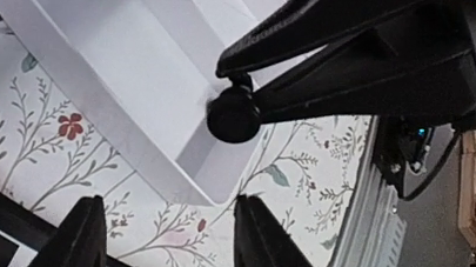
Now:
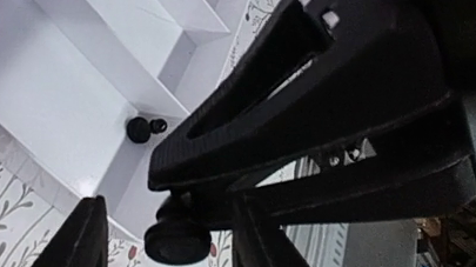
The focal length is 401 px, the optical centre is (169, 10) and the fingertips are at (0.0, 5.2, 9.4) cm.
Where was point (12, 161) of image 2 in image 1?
[103, 124]
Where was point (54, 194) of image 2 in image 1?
[138, 159]
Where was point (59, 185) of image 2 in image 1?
[147, 143]
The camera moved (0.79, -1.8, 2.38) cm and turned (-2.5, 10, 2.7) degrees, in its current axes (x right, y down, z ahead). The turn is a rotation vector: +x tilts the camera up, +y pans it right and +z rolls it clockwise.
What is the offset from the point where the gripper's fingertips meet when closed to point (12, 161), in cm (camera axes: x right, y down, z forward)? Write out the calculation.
Match in image 1: (103, 124)
Lens distortion: too large to triangulate
Depth ~ 15.6 cm
Right of the camera ~ -6.8 cm
Down from the camera ~ 6.5 cm
Offset = (right, down, depth) - fingertips = (-6.8, 6.5, 15.6) - (0.0, 5.2, 9.4) = (-6.8, 1.3, 6.2) cm
Is that point where the fingertips would close? no
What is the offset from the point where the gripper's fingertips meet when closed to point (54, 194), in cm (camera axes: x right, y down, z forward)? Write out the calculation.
Match in image 1: (138, 159)
Lens distortion: too large to triangulate
Depth ~ 16.1 cm
Right of the camera ~ -5.1 cm
Down from the camera ~ 8.2 cm
Offset = (right, down, depth) - fingertips = (-5.1, 8.2, 16.1) - (0.0, 5.2, 9.4) = (-5.1, 3.0, 6.7) cm
Is that point where the fingertips would close? no
